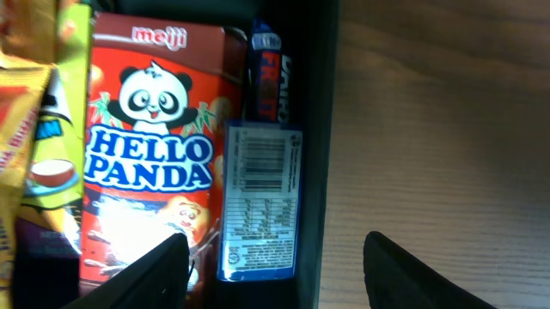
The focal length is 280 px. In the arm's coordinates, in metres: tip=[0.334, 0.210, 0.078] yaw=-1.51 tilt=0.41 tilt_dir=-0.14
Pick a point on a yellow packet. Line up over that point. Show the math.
Yellow packet: pixel (23, 80)
Spot straight below the gripper: (265, 225)
Offset right in the picture ≈ -0.110 m
Offset up in the picture ≈ 0.066 m
Picture right, in the arm's axes = (cos(yaw), sin(yaw)) = (cos(-1.51), sin(-1.51)) = (0.061, -0.998)
Picture up, in the arm's axes = (-sin(yaw), cos(yaw)) = (0.998, 0.061)
Move = offset right × picture right + offset up × picture up = -0.110 × (0.061, -0.998) + 0.066 × (0.998, 0.061) = (0.059, 0.114) m
Target = tip + move = (0.334, 0.210) + (0.059, 0.114) = (0.393, 0.324) m
Length of the move = √(0.059² + 0.114²) = 0.128 m
Lined up already (within 0.02 m)? 0.128 ≥ 0.02, so no
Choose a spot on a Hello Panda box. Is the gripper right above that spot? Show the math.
Hello Panda box: pixel (167, 68)
Spot straight below the gripper: (265, 225)
Offset right in the picture ≈ -0.046 m
Offset up in the picture ≈ 0.072 m
Picture right, in the arm's axes = (cos(yaw), sin(yaw)) = (cos(-1.51), sin(-1.51)) = (0.061, -0.998)
Picture up, in the arm's axes = (-sin(yaw), cos(yaw)) = (0.998, 0.061)
Move = offset right × picture right + offset up × picture up = -0.046 × (0.061, -0.998) + 0.072 × (0.998, 0.061) = (0.069, 0.050) m
Target = tip + move = (0.334, 0.210) + (0.069, 0.050) = (0.403, 0.260) m
Length of the move = √(0.069² + 0.050²) = 0.085 m
Lined up (within 0.02 m)? 0.085 ≥ 0.02, so no
